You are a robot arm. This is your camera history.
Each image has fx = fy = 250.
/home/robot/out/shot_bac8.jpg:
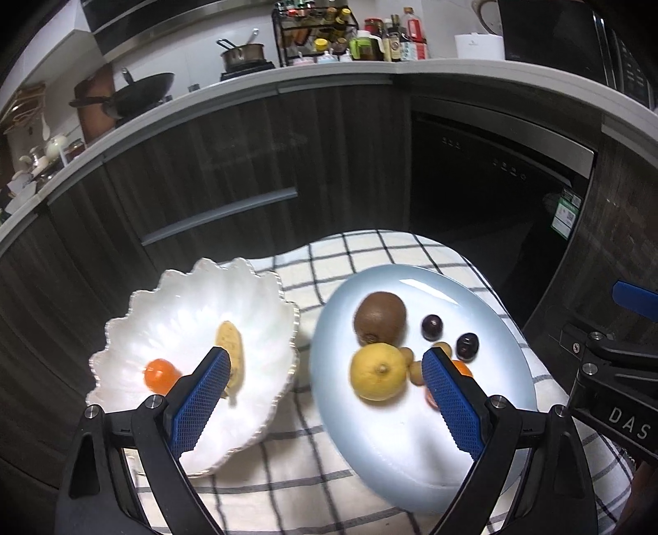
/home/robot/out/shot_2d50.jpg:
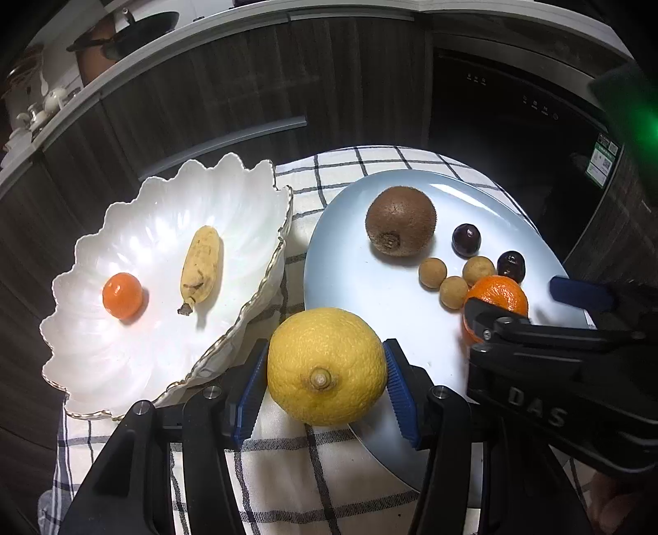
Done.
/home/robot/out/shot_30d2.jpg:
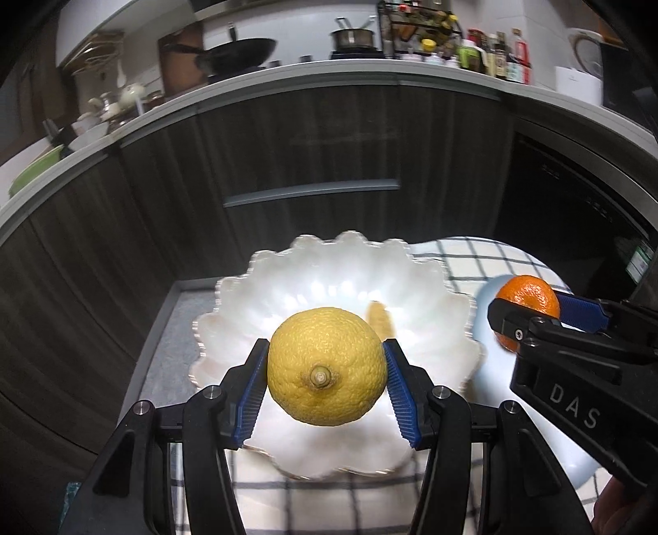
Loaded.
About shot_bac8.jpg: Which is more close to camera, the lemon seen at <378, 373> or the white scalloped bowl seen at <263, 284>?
The lemon sits closer.
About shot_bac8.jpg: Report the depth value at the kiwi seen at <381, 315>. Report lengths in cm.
Looks like 25.4 cm.
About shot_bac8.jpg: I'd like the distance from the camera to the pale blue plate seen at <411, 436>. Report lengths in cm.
19.8 cm.
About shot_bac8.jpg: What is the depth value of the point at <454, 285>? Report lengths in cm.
I'd estimate 30.4 cm.
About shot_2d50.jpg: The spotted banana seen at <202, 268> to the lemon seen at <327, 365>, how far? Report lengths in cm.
approx 15.8 cm
